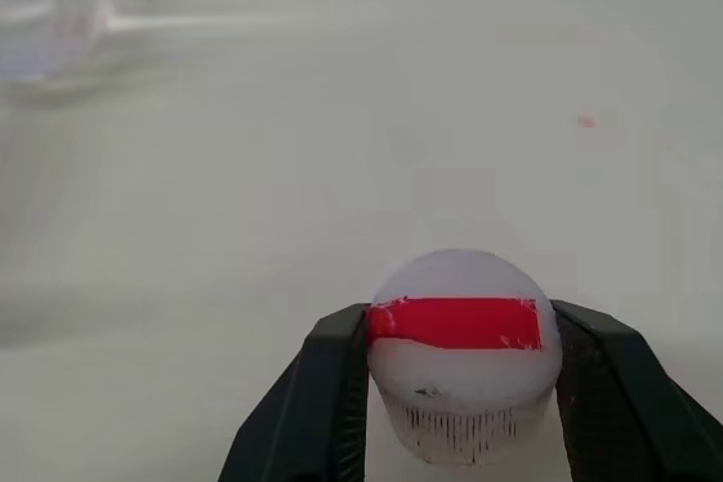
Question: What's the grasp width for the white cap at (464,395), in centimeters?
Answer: Roughly 3.2 cm.

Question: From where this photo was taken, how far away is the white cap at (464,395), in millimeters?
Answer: 79 mm or so.

